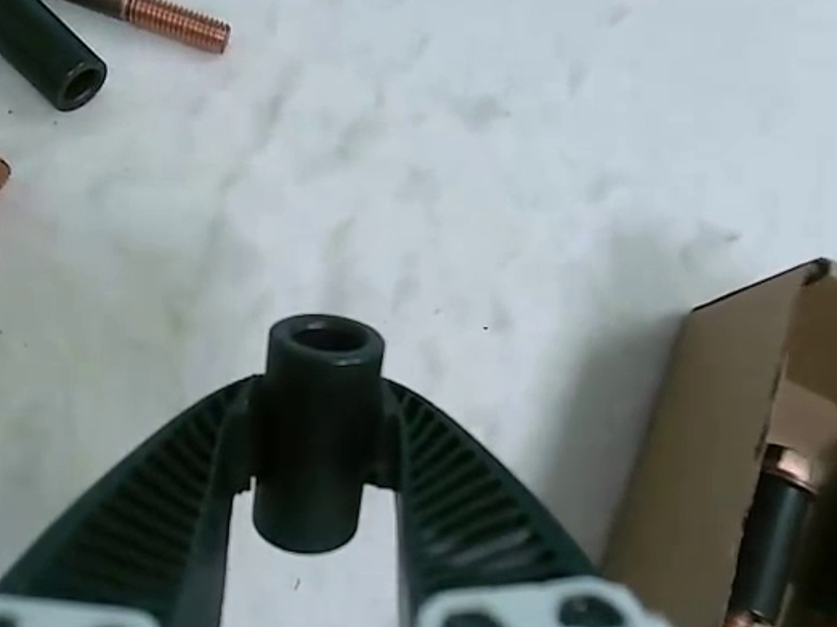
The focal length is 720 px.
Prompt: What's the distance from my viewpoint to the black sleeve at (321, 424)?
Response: Around 5 in.

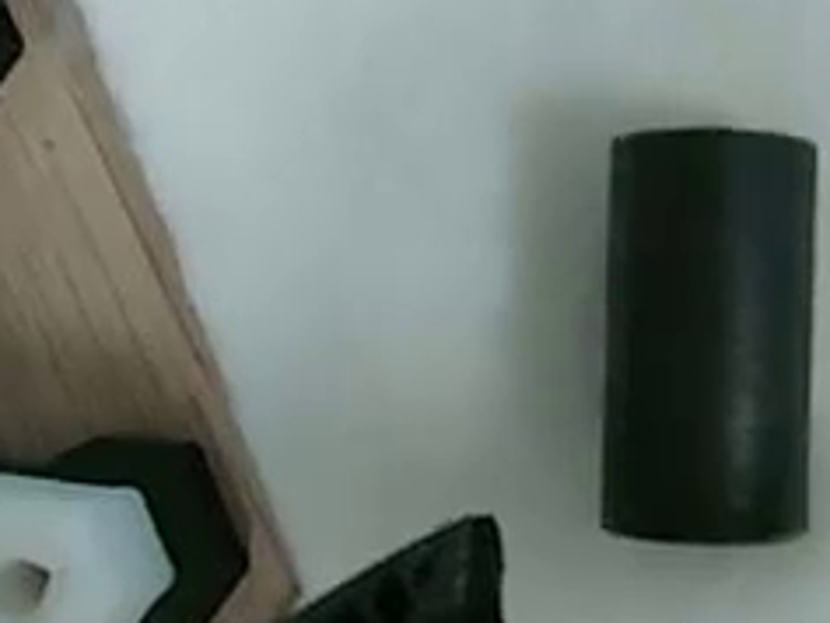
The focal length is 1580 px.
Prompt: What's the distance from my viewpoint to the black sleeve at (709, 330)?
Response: Around 5 in.

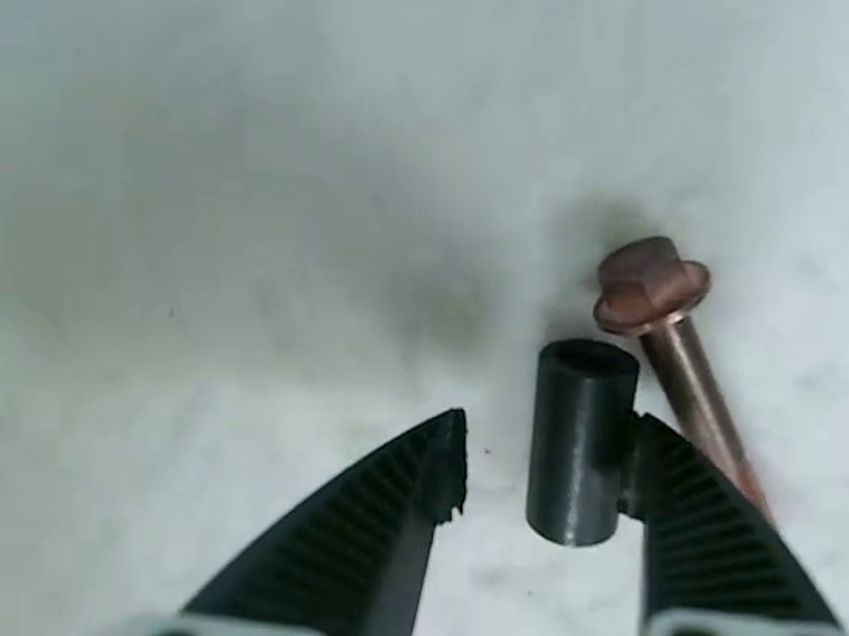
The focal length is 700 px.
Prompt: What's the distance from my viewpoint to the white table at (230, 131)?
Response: Around 5 in.

